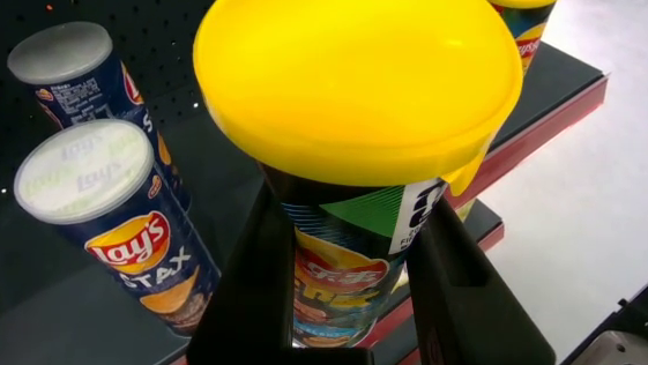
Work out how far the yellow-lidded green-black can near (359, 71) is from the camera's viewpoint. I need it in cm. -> 6.4 centimetres
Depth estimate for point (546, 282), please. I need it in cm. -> 136.9 centimetres
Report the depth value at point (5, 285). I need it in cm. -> 38.1 centimetres
